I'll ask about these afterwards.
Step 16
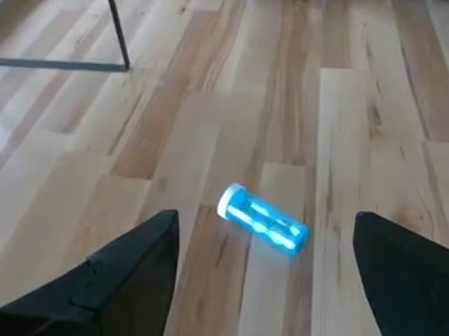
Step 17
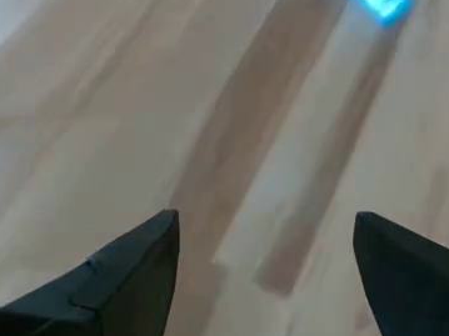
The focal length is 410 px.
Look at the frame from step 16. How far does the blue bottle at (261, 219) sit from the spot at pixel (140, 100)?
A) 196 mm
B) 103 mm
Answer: A)
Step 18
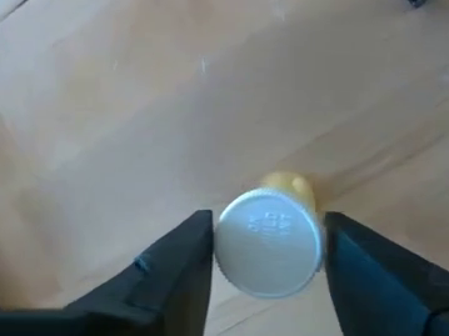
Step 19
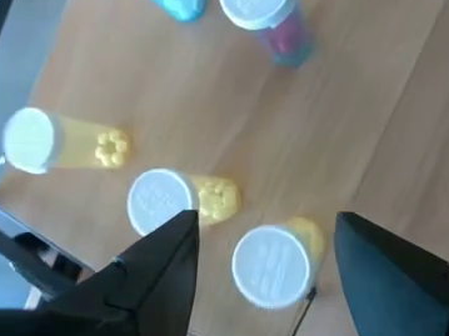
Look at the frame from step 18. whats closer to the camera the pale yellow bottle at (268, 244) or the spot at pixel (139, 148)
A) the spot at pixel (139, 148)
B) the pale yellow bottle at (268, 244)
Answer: B)
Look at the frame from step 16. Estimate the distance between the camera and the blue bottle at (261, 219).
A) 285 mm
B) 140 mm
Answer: A)
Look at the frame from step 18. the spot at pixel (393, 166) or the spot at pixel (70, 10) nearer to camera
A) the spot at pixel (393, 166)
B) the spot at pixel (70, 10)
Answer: A)
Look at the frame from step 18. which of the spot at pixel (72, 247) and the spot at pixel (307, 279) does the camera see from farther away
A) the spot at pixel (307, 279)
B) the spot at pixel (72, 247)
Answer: B)
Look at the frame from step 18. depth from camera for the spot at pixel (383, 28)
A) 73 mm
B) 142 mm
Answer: B)
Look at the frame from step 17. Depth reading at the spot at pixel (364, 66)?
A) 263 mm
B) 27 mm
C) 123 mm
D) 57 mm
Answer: A)
